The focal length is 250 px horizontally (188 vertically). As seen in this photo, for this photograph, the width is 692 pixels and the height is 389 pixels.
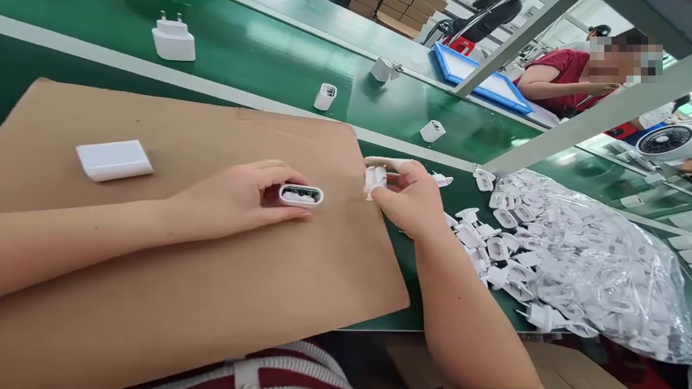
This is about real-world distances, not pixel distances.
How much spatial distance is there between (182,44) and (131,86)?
0.119 meters

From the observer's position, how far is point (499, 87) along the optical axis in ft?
3.432

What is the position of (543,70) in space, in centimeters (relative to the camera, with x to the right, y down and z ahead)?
(90.3, -74.3, 98.5)

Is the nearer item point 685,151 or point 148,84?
point 148,84

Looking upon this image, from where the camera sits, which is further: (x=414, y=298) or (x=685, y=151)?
(x=685, y=151)

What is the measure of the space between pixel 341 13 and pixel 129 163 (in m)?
0.975

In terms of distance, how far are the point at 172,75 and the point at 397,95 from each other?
490 mm

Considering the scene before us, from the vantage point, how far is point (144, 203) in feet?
0.712

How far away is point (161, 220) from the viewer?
0.715 ft

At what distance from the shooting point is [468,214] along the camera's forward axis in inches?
16.66

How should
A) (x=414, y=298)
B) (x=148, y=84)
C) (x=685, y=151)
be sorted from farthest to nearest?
(x=685, y=151), (x=148, y=84), (x=414, y=298)

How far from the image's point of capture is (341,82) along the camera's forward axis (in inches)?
21.66

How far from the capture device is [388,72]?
0.598 metres

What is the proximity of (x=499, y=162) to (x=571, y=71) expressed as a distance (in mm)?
1058

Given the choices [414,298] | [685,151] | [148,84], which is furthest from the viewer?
[685,151]

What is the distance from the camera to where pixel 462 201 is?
50.1 centimetres

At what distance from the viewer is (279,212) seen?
277 mm

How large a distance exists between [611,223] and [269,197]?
2.242 feet

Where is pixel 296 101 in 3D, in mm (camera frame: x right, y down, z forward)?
(-93, -240, 479)

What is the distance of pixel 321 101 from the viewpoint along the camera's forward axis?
1.463ft

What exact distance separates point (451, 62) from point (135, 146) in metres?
1.011

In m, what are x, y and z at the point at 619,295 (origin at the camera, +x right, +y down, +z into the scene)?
(0.425, 0.207, 0.376)
